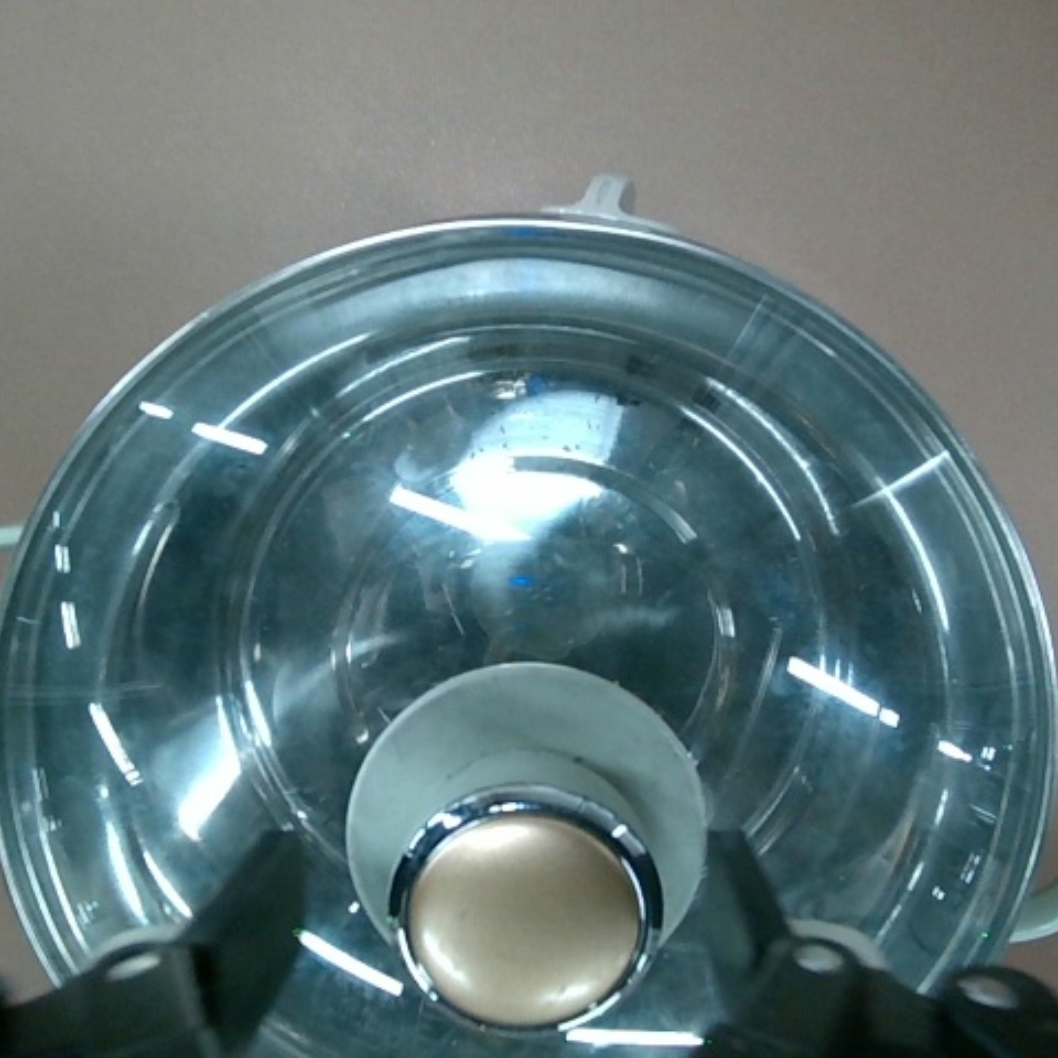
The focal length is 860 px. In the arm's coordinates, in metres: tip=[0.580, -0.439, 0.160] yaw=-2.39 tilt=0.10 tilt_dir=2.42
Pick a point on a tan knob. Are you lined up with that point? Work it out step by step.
Tan knob: pixel (519, 937)
Where the gripper would land: (504, 861)
Error right in the picture ≈ 0.004 m
Error up in the picture ≈ 0.003 m
Picture right, in the arm's axes = (cos(yaw), sin(yaw)) = (cos(-2.39), sin(-2.39)) = (-0.731, -0.683)
Picture up, in the arm's axes = (-sin(yaw), cos(yaw)) = (0.683, -0.731)
Move = error right × picture right + error up × picture up = 0.004 × (-0.731, -0.683) + 0.003 × (0.683, -0.731) = (-0.001, -0.005) m
Target = tip + move = (0.580, -0.439) + (-0.001, -0.005) = (0.579, -0.444) m
Distance to move = √((-0.001)² + (-0.005)²) = 0.005 m
Lined up (within 0.02 m)? 0.005 < 0.02, so yes
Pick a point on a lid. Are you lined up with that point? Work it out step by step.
Lid: pixel (510, 552)
Where the gripper would land: (504, 861)
Error right in the picture ≈ -0.001 m
Error up in the picture ≈ 0.046 m
Picture right, in the arm's axes = (cos(yaw), sin(yaw)) = (cos(-2.39), sin(-2.39)) = (-0.731, -0.683)
Picture up, in the arm's axes = (-sin(yaw), cos(yaw)) = (0.683, -0.731)
Move = error right × picture right + error up × picture up = -0.001 × (-0.731, -0.683) + 0.046 × (0.683, -0.731) = (0.032, -0.033) m
Target = tip + move = (0.580, -0.439) + (0.032, -0.033) = (0.612, -0.472) m
Distance to move = √(0.032² + (-0.033)²) = 0.046 m
Lined up (within 0.02 m)? 0.046 ≥ 0.02, so no
